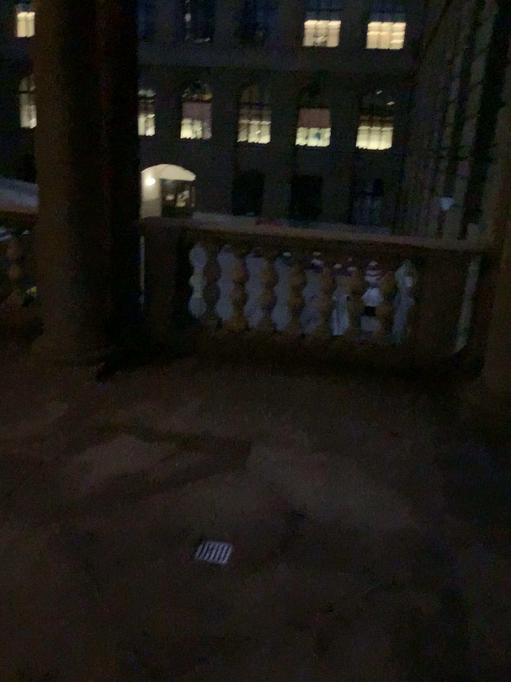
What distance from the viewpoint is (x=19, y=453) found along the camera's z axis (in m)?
3.16

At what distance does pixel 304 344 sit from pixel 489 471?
1.81 m

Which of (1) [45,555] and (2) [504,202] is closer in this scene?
(1) [45,555]

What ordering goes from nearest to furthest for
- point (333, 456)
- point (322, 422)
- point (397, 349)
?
point (333, 456) → point (322, 422) → point (397, 349)

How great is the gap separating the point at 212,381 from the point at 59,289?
3.90 ft

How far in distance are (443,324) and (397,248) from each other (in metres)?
0.64

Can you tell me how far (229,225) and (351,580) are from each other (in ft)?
9.24

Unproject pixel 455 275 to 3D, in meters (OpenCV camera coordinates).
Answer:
(1.40, -0.46, 4.27)

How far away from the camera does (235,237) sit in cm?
452

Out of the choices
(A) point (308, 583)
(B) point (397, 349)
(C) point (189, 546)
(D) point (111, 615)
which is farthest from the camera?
(B) point (397, 349)

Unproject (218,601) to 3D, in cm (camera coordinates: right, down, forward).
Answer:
(-13, 94, 222)

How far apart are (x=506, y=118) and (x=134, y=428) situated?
3.10 meters

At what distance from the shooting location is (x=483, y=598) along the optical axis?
2294mm

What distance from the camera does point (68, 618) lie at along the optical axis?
2096mm

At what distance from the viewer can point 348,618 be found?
2.17 meters

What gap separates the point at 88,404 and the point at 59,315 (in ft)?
2.37

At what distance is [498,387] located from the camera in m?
3.73

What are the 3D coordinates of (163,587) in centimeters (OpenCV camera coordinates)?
(-34, 91, 228)

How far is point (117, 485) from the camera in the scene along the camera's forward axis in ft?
9.62

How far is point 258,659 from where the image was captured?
6.46ft

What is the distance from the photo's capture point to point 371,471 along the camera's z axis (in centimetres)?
318

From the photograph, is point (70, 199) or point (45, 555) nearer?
point (45, 555)
